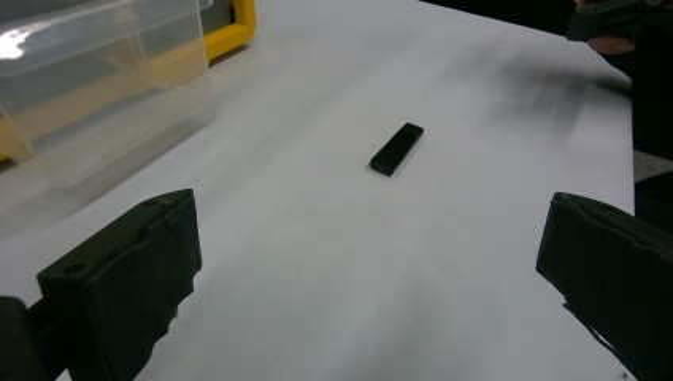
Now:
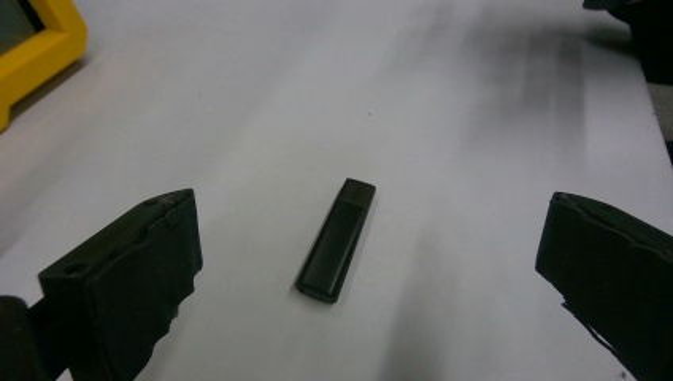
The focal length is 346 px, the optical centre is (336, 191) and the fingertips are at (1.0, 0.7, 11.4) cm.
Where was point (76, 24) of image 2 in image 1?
[252, 22]
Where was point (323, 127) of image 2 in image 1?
[393, 99]
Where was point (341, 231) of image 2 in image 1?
[399, 144]
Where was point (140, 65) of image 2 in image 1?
[281, 53]
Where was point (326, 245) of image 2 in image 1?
[388, 148]
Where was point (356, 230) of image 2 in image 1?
[409, 145]
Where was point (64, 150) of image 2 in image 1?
[237, 86]
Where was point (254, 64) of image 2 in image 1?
[354, 61]
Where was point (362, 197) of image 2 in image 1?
[415, 132]
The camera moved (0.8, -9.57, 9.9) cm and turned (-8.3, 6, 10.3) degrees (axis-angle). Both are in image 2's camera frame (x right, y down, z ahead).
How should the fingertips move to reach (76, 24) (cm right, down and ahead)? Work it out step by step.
In image 1: (252, 22)
Lens distortion: small
Without the rotation = (252, 22) rotated by (8.3, -6, -10.3) degrees = (166, -29)
Parallax in x = 166 - 76 = 90 px
Pixels from centre = 166 - 336 = -170 px
Depth = (focal length * move right - pixels from centre * move ahead) / parallax = (346 * 0.8 - (-170) * 9.9) / 90 = (276.8 - (-1683)) / 90 = 1959.8 / 90 = 21.8 cm
Right of the camera ≈ -16.6 cm
Down from the camera ≈ -10.6 cm
Offset = (right, down, depth) - fingertips = (-16.6, -10.6, 21.8) - (1.0, 0.7, 11.4) = (-17.6, -11.3, 10.4) cm
Would the fingertips close on that exact spot? no
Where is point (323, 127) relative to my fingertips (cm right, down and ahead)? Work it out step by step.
In image 1: (393, 99)
Lens distortion: small
Without the rotation = (393, 99) rotated by (8.3, -6, -10.3) degrees = (336, 38)
Parallax in y = 38 - 127 = -89 px
Pixels from centre = 38 - 191 = -153 px
Depth = (focal length * move down - pixels from centre * move ahead) / parallax = (346 * (-9.57) - (-153) * 9.9) / (-89) = (-3311.22 - (-1514.7)) / (-89) = -1796.52 / (-89) = 20.2 cm
Right of the camera = (x - centre x) * depth / focal length = (323 - 336) * 20.2 / 346 = -0.8 cm
Down from the camera = (y - centre y) * depth / focal length = (127 - 191) * 20.2 / 346 = -3.7 cm
Offset = (right, down, depth) - fingertips = (-0.8, -3.7, 20.2) - (1.0, 0.7, 11.4) = (-1.8, -4.4, 8.8) cm
Would the fingertips close on that exact spot? no
